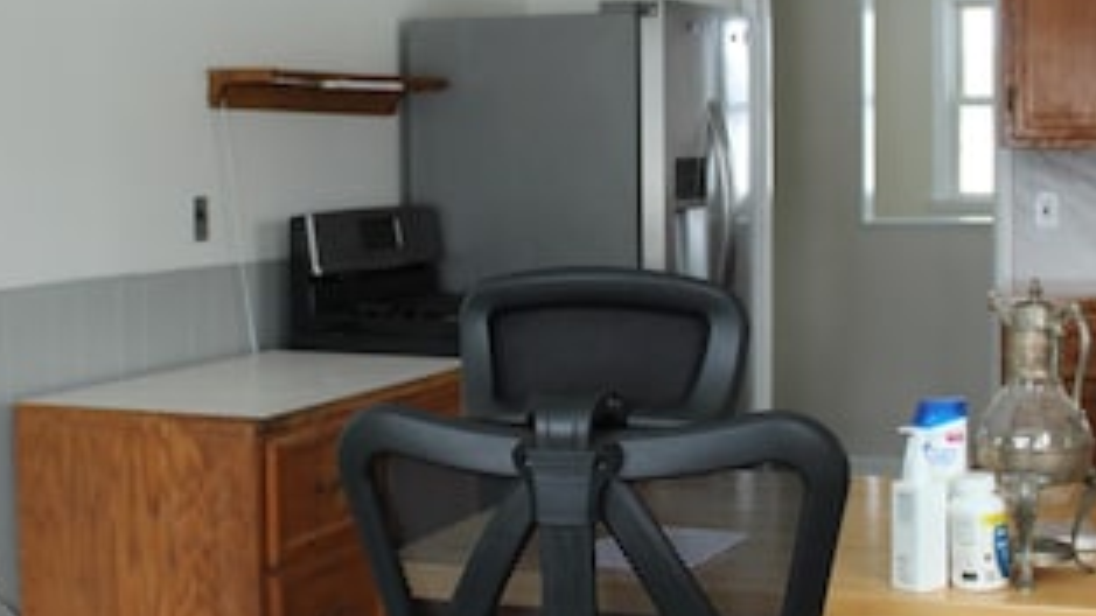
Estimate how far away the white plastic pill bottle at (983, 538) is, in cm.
201.6
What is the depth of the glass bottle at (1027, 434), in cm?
225.2
